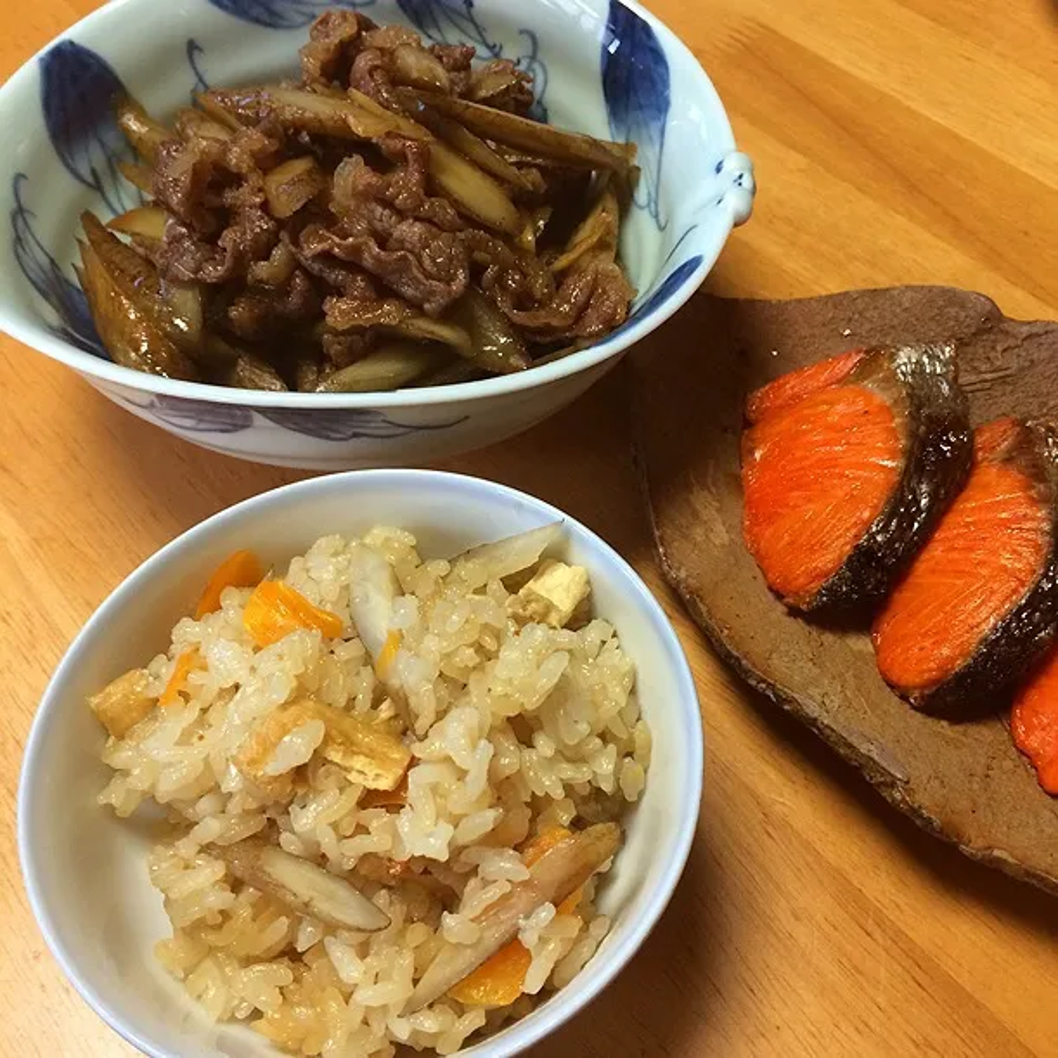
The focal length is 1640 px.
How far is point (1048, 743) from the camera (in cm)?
36.2
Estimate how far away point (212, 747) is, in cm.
32.8
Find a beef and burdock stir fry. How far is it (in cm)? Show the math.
Location: (359, 224)
Edges: (83, 250), (629, 198)
Size in the image = sqrt((629 - 83)^2 + (250 - 198)^2) = 548 px
Physical size: about 13.1 cm
Depth = focal length * physical size / size in the image = 1640 * 13.1 / 548 = 39.2 cm
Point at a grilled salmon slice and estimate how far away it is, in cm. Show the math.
Location: (851, 470)
Edges: (781, 594), (923, 345)
Size in the image = sqrt((923 - 781)^2 + (594 - 345)^2) = 287 px
Physical size: about 6.7 cm
Depth = focal length * physical size / size in the image = 1640 * 6.7 / 287 = 38.3 cm
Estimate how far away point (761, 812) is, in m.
0.375
